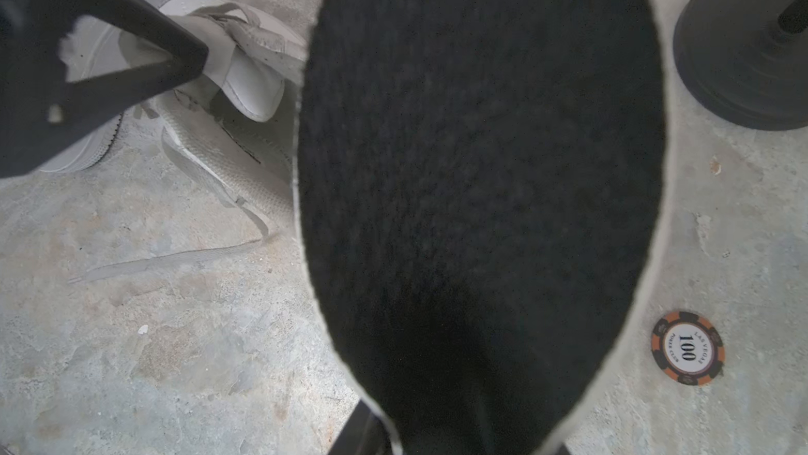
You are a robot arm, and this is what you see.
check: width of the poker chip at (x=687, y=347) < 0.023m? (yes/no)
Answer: no
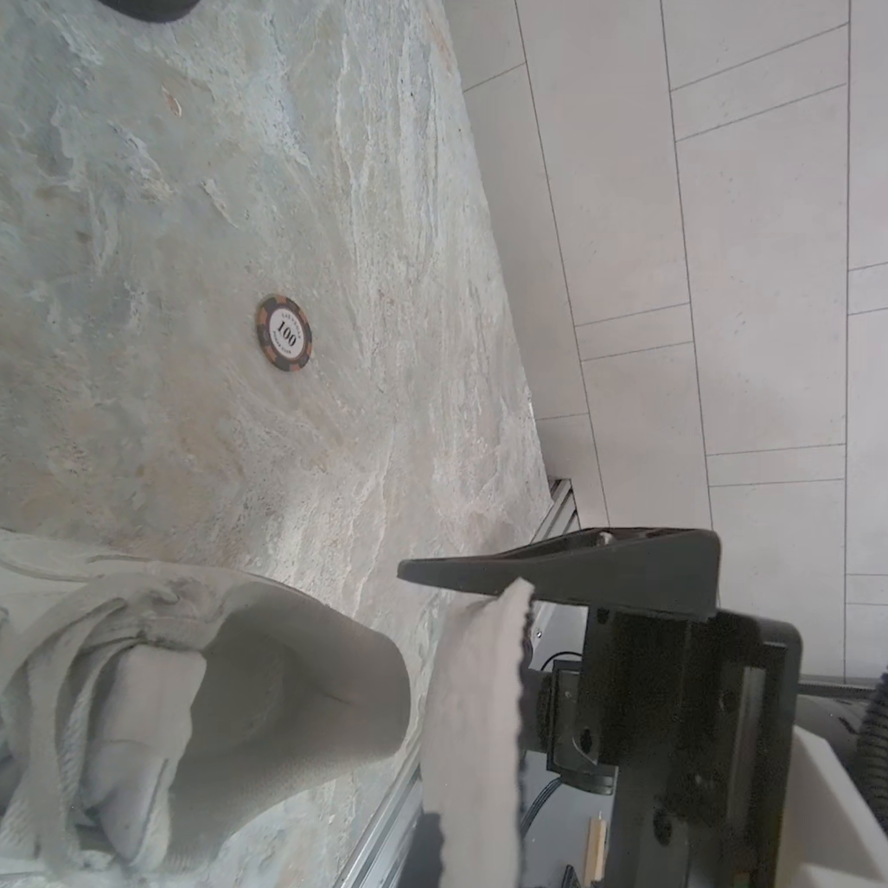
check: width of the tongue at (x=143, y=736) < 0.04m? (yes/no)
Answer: yes
